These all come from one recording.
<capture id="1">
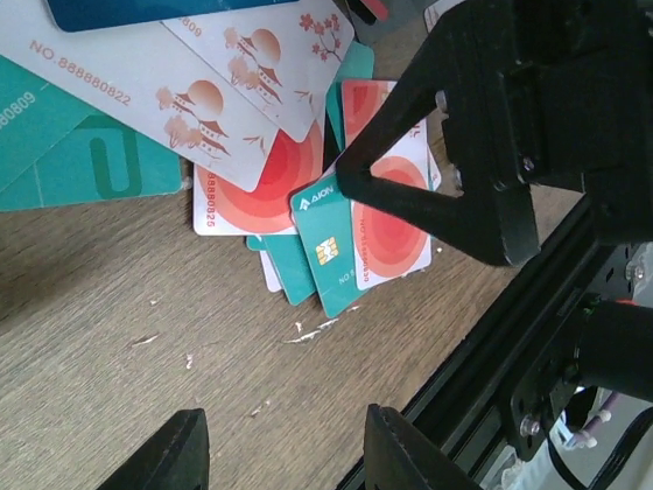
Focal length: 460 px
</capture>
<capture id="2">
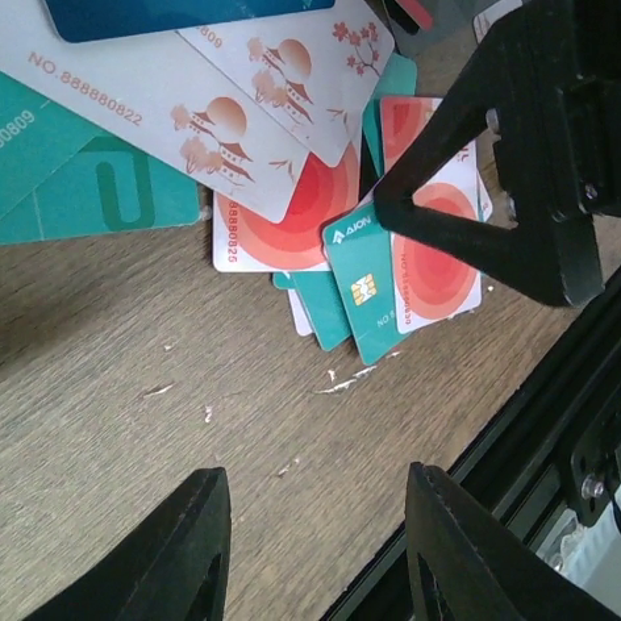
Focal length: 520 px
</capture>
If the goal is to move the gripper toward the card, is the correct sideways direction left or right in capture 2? Left
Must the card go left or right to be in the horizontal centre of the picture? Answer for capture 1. Right
